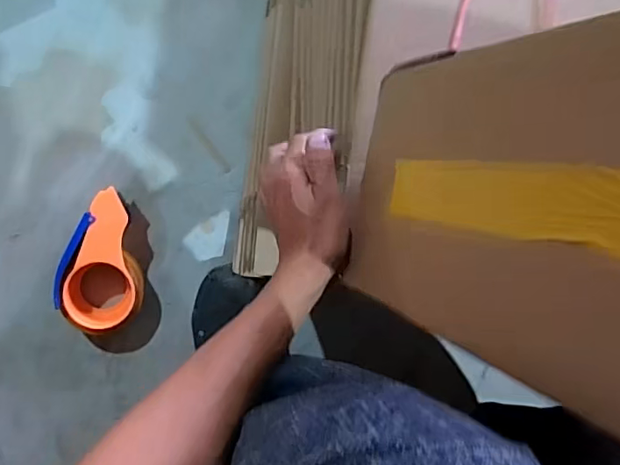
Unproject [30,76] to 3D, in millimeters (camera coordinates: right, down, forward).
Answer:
(-331, -184, 581)

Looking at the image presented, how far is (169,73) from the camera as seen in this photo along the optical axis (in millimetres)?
623

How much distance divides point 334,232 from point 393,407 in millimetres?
231

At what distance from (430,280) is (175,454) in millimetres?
199

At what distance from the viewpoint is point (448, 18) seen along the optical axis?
0.533m

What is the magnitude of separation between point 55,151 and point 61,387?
277 mm

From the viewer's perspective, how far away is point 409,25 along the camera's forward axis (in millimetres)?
525

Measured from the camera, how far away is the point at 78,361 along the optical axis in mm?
601

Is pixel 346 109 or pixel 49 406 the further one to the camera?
pixel 49 406

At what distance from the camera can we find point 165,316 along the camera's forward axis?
2.070 feet

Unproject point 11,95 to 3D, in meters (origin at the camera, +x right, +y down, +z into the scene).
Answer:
(-0.350, -0.161, 0.573)

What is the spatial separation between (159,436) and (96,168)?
37.0cm

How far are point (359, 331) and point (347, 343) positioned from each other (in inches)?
0.83

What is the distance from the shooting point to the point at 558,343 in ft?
0.917

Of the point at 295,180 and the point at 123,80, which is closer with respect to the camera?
the point at 295,180

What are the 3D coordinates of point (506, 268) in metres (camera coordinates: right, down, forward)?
(0.104, 0.019, 0.315)

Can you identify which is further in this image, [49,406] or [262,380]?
[49,406]

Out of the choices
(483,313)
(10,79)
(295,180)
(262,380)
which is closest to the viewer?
(483,313)

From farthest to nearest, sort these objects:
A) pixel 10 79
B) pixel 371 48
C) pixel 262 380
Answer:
pixel 10 79 > pixel 371 48 > pixel 262 380

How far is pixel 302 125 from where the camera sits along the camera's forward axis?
1.988ft

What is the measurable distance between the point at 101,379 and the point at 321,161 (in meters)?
0.375

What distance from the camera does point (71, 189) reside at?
59.7cm

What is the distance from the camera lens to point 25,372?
1.916 ft
